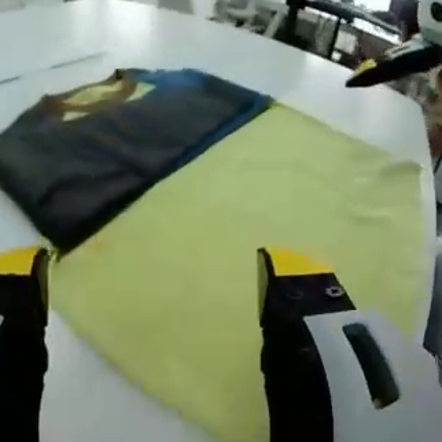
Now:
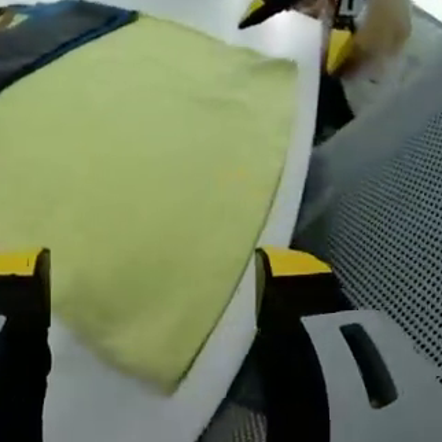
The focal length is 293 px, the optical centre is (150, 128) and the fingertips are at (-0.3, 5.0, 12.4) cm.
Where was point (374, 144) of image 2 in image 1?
out of view
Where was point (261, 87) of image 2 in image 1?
[394, 196]
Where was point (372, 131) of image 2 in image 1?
out of view
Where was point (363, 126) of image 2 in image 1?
out of view
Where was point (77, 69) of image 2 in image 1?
[224, 171]
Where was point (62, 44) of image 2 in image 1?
[204, 135]
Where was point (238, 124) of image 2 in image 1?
[385, 245]
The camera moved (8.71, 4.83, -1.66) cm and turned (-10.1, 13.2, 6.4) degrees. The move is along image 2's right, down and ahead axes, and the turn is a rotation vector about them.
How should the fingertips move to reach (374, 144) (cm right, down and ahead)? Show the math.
Match in image 1: out of view, so can't triangulate
Depth by eye ≈ 17.5 cm
Right of the camera ≈ 17.1 cm
Down from the camera ≈ 1.3 cm
Offset = (right, down, depth) − fingertips = (17.1, 1.3, 17.5) − (-0.3, 5.0, 12.4) = (17.4, -3.7, 5.1) cm
Between the fingers? no
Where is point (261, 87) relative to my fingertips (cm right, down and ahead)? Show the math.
Match in image 1: (394, 196)
Lens distortion: too large to triangulate
Depth by eye ≈ 30.3 cm
Right of the camera ≈ 12.2 cm
Down from the camera ≈ -4.5 cm
Offset = (right, down, depth) − fingertips = (12.2, -4.5, 30.3) − (-0.3, 5.0, 12.4) = (12.5, -9.5, 17.9) cm
Between the fingers? no
